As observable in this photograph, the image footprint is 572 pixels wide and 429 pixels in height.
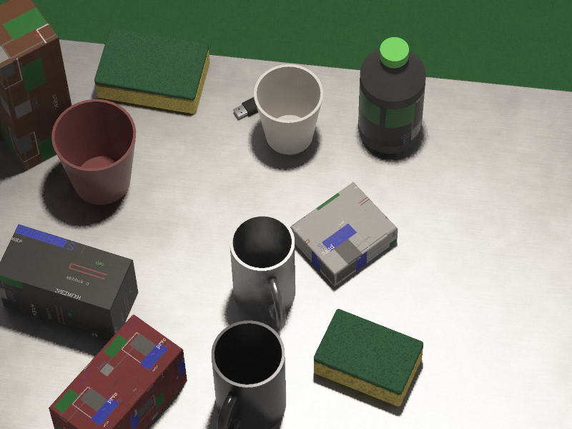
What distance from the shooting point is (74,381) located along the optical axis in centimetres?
200.7

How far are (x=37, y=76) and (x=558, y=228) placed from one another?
0.575m

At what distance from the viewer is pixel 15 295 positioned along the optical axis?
2.097m

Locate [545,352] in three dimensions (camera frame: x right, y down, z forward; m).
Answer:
(0.268, 0.143, 2.099)

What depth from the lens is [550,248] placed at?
2.159m

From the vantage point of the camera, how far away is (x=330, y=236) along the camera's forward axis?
7.010 ft

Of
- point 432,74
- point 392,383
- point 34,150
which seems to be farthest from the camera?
point 432,74

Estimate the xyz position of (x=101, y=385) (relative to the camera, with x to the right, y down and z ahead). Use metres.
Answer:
(-0.182, 0.169, 2.004)

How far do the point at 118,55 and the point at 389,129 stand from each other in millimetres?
316

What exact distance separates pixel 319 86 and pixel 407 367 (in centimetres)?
32.3

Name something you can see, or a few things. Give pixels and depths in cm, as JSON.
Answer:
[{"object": "sponge", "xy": [368, 357], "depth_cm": 205.9}]

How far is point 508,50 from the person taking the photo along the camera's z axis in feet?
11.078

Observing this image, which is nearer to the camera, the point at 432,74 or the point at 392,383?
the point at 392,383

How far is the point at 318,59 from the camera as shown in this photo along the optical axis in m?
3.372

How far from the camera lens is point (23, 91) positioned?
209.2 cm

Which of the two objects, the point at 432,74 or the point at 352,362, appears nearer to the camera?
the point at 352,362

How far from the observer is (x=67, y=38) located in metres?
3.400

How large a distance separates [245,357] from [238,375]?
3.3cm
